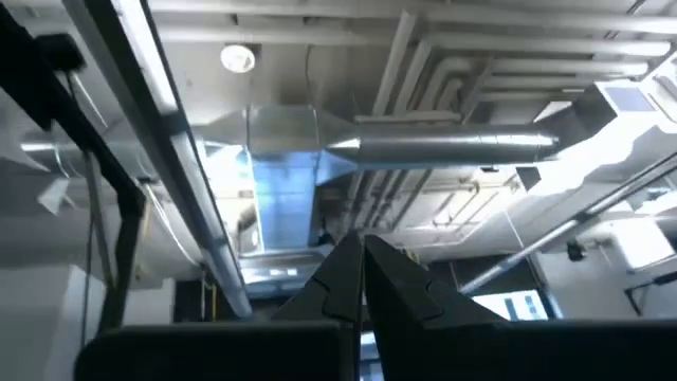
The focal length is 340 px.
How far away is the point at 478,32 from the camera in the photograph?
200.3 cm

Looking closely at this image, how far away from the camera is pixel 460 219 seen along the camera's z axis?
422.6 cm

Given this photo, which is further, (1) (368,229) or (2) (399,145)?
(1) (368,229)

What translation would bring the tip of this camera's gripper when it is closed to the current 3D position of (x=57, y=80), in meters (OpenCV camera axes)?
(-0.462, -0.193, 0.444)

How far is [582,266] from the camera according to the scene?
4.46 meters

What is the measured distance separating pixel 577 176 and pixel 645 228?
2.45 metres

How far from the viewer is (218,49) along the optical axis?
1.94m

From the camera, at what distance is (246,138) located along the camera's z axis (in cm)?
202.0

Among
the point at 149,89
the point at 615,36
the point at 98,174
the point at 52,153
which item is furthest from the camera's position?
the point at 615,36

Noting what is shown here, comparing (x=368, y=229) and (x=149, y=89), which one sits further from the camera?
(x=368, y=229)

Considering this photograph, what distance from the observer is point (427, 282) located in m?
0.07

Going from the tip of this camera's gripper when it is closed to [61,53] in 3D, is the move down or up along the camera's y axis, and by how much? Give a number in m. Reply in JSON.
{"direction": "up", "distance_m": 0.239}

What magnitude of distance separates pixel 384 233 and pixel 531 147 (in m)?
2.17

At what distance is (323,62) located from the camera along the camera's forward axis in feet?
6.95

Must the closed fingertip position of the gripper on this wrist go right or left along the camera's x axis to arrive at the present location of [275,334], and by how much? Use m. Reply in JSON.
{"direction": "left", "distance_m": 0.017}

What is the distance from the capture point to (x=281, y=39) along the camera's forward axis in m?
1.83

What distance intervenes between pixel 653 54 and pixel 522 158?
104.1 cm

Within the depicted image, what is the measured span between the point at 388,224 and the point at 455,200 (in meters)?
0.80

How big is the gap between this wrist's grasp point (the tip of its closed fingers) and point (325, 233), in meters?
3.61

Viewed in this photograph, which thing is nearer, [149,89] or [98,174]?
[98,174]

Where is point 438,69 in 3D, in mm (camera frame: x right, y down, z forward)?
(639, -745, 2152)

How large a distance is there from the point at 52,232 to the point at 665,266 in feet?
21.22

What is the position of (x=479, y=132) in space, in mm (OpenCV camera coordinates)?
(972, -377, 2330)

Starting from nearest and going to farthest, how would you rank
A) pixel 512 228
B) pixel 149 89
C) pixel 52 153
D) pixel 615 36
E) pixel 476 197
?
pixel 149 89 < pixel 52 153 < pixel 615 36 < pixel 476 197 < pixel 512 228

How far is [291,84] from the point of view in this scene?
2.22 meters

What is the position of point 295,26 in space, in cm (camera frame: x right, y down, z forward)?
(-21.7, -86.2, 183.4)

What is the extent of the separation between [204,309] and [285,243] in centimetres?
205.2
